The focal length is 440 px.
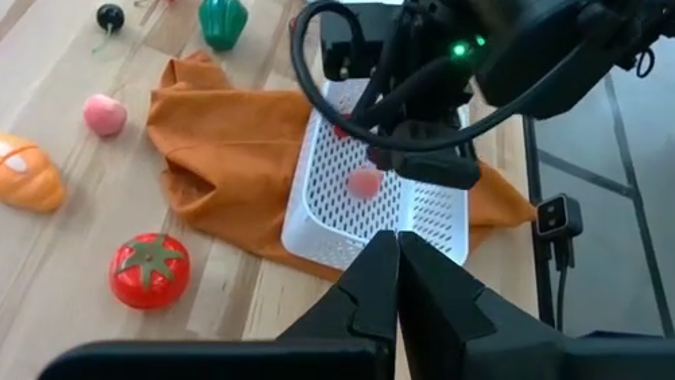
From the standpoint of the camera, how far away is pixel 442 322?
6.6 cm

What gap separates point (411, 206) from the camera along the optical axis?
460 millimetres

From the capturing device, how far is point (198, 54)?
1.490ft

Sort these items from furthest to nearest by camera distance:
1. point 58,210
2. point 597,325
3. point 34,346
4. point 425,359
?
point 597,325 > point 58,210 > point 34,346 > point 425,359

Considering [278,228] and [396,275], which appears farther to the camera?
[278,228]

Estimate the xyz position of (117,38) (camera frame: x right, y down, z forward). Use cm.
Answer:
(-21.3, -14.7, 43.0)

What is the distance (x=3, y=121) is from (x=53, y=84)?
0.051m

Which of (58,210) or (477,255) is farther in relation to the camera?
(477,255)

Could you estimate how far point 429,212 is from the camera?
430 millimetres

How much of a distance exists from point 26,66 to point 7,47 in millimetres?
23

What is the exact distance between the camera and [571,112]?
226.7 centimetres

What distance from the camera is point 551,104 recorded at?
212 mm

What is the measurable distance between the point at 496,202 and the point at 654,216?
2236 millimetres

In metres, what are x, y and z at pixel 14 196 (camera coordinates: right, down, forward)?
(-0.232, 0.004, 0.326)

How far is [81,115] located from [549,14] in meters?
0.374

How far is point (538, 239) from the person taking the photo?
524mm

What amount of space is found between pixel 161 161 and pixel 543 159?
1.974 metres

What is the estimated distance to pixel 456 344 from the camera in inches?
2.37

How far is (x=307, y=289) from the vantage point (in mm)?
399

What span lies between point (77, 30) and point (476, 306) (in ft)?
1.549

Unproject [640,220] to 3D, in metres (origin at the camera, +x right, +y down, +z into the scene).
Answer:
(1.534, 0.154, 2.109)

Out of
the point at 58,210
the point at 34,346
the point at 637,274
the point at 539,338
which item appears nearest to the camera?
the point at 539,338

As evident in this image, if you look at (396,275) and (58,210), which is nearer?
(396,275)
